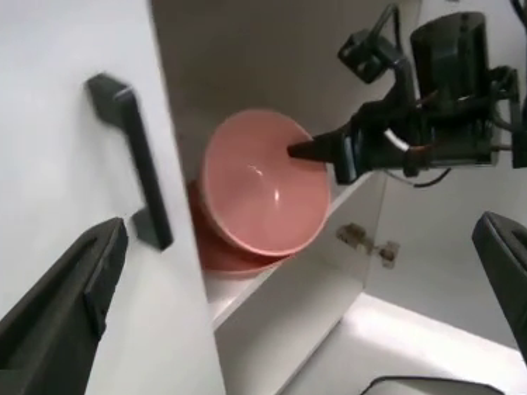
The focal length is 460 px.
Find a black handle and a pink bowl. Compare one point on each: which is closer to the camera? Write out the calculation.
Black handle: at (114, 103), depth ≈ 21.2 cm
Pink bowl: at (264, 189), depth ≈ 52.1 cm
Compare the depths: 21.2 < 52.1
Answer: black handle
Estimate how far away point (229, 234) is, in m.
0.462
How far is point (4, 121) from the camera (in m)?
0.190
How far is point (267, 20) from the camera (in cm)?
62.8
